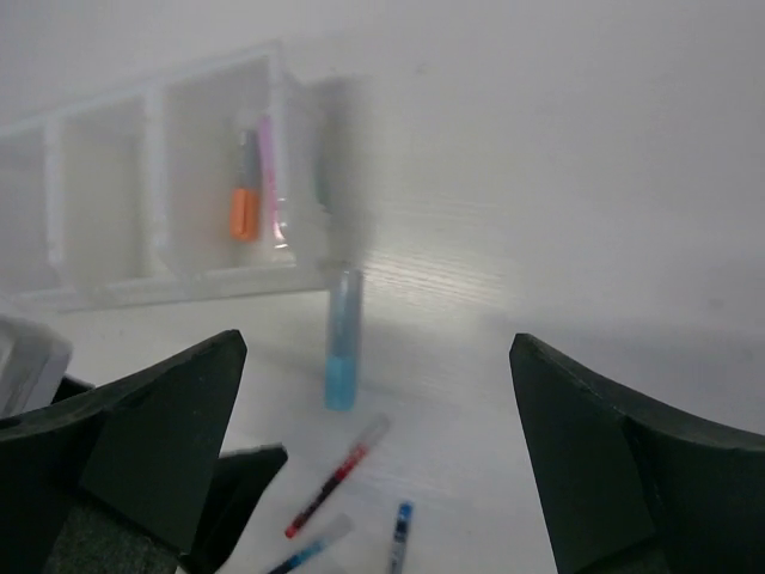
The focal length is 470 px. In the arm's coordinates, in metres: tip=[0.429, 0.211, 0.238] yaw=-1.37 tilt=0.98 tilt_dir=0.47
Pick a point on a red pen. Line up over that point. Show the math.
Red pen: pixel (375, 431)
Going straight down, the gripper lands at: (493, 324)
Offset right in the picture ≈ -0.097 m
Offset up in the picture ≈ -0.089 m
Picture right, in the arm's axes = (cos(yaw), sin(yaw)) = (cos(-1.37), sin(-1.37)) = (0.199, -0.980)
Picture up, in the arm's axes = (-sin(yaw), cos(yaw)) = (0.980, 0.199)
Move = offset right × picture right + offset up × picture up = -0.097 × (0.199, -0.980) + (-0.089) × (0.980, 0.199) = (-0.107, 0.077) m
Target = tip + move = (0.429, 0.211) + (-0.107, 0.077) = (0.322, 0.288) m
Distance to move = √((-0.107)² + 0.077²) = 0.132 m
Lined up to begin with (within 0.02 m)? 0.132 ≥ 0.02, so no
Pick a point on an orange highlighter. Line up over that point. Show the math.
Orange highlighter: pixel (245, 200)
Going straight down, the gripper lands at: (493, 324)
Offset right in the picture ≈ -0.210 m
Offset up in the picture ≈ 0.105 m
Picture right, in the arm's axes = (cos(yaw), sin(yaw)) = (cos(-1.37), sin(-1.37)) = (0.199, -0.980)
Picture up, in the arm's axes = (-sin(yaw), cos(yaw)) = (0.980, 0.199)
Move = offset right × picture right + offset up × picture up = -0.210 × (0.199, -0.980) + 0.105 × (0.980, 0.199) = (0.061, 0.227) m
Target = tip + move = (0.429, 0.211) + (0.061, 0.227) = (0.490, 0.438) m
Distance to move = √(0.061² + 0.227²) = 0.235 m
Lined up to begin with (within 0.02 m)? 0.235 ≥ 0.02, so no
